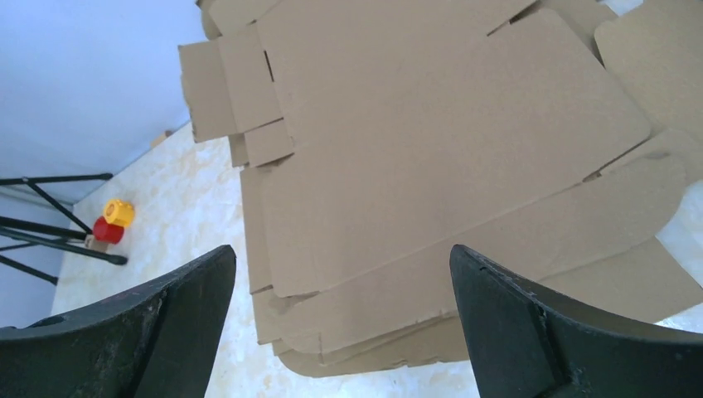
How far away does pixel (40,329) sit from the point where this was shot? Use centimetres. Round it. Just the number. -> 6
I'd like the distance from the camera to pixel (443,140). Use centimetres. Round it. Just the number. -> 35
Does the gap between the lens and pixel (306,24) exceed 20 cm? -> yes
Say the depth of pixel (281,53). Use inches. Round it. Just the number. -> 20
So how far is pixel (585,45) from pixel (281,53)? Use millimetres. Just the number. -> 366
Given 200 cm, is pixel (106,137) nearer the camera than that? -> yes
